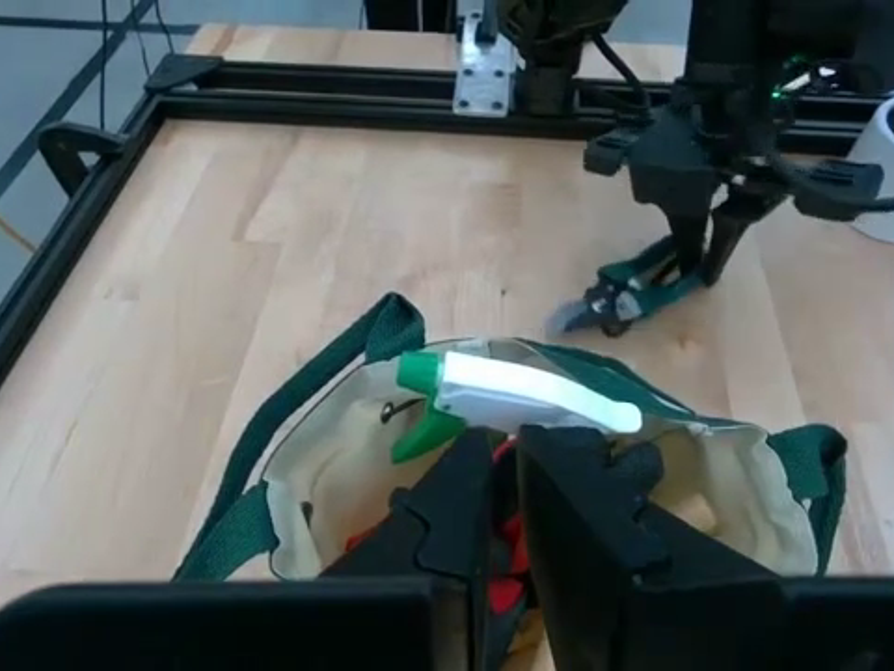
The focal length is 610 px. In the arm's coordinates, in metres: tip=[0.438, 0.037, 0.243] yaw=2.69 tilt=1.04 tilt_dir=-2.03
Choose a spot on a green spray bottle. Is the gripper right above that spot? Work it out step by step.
Green spray bottle: pixel (516, 396)
Where the gripper would land: below the picture
Offset right in the picture ≈ 0.016 m
Offset up in the picture ≈ 0.067 m
Picture right, in the arm's axes = (cos(yaw), sin(yaw)) = (cos(2.69), sin(2.69)) = (-0.900, 0.436)
Picture up, in the arm's axes = (-sin(yaw), cos(yaw)) = (-0.436, -0.900)
Move = offset right × picture right + offset up × picture up = 0.016 × (-0.900, 0.436) + 0.067 × (-0.436, -0.900) = (-0.044, -0.053) m
New position = tip + move = (0.438, 0.037) + (-0.044, -0.053) = (0.394, -0.016) m
Length of the move = √((-0.044)² + (-0.053)²) = 0.069 m
Lined up (within 0.02 m)? 0.069 ≥ 0.02, so no
